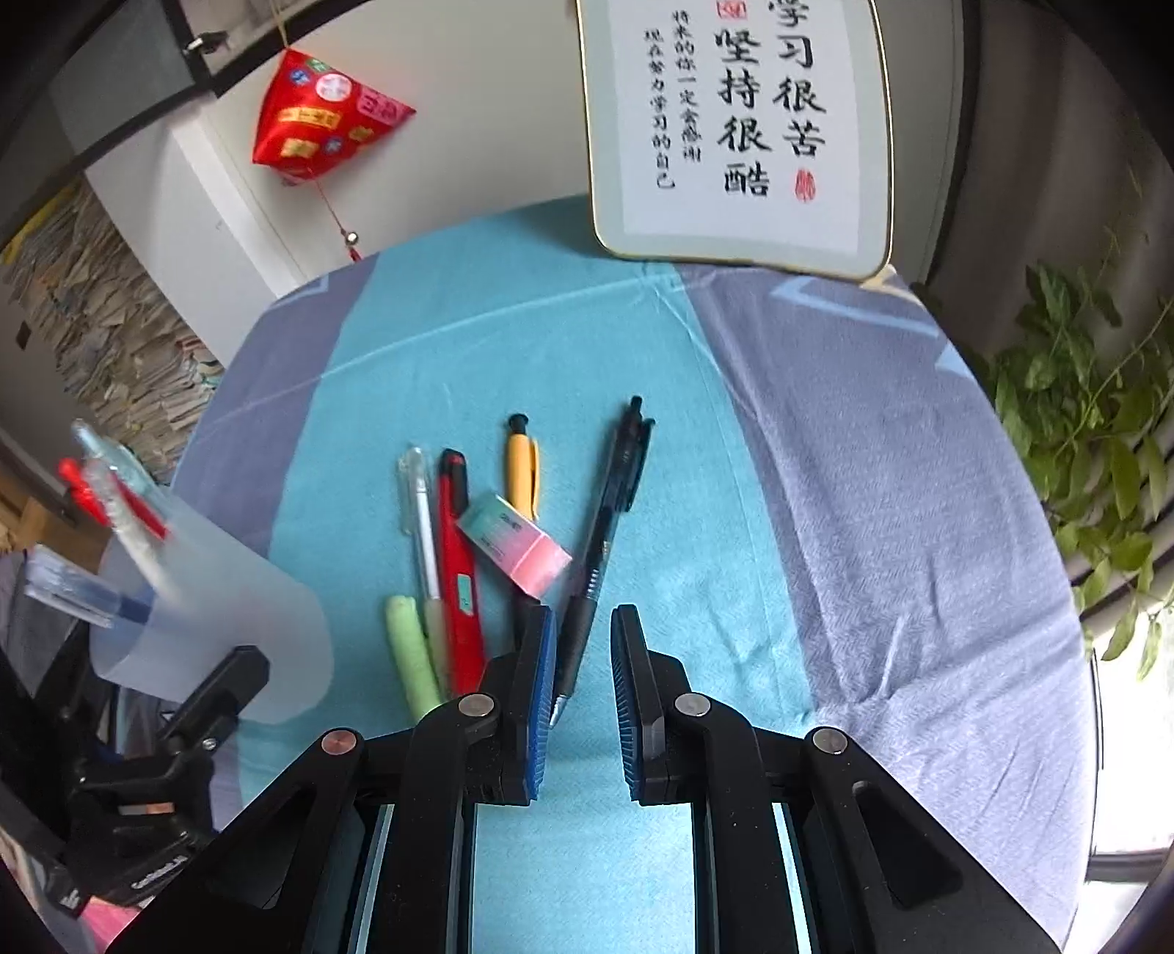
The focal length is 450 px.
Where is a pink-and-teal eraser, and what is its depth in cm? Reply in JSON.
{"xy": [513, 543], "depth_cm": 15.8}
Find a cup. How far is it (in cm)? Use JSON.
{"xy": [219, 609], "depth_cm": 11.3}
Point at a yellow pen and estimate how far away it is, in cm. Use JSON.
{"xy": [523, 470], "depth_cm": 19.0}
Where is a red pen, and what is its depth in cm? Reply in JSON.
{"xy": [459, 557], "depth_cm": 17.4}
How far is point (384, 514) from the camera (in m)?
0.203
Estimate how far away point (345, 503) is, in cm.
21.2
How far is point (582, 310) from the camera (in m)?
0.248
